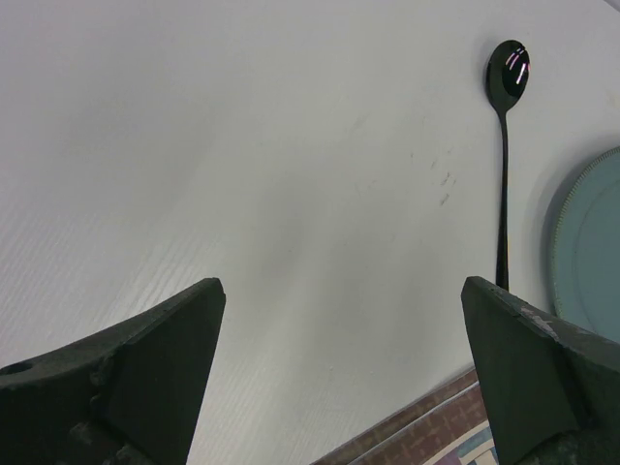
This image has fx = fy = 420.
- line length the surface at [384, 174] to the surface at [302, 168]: 6.2cm
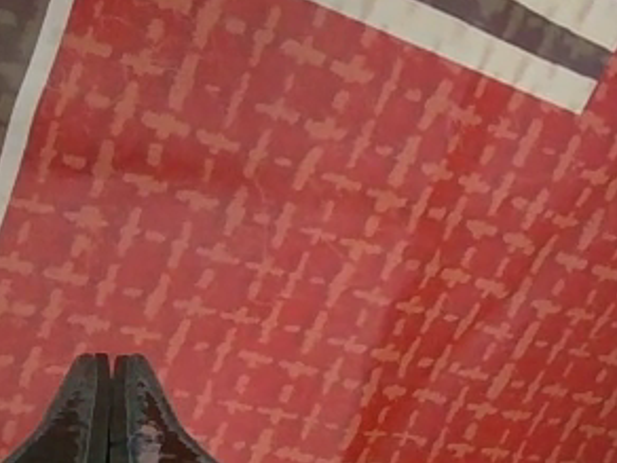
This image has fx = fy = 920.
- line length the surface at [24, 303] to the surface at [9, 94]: 5.0cm
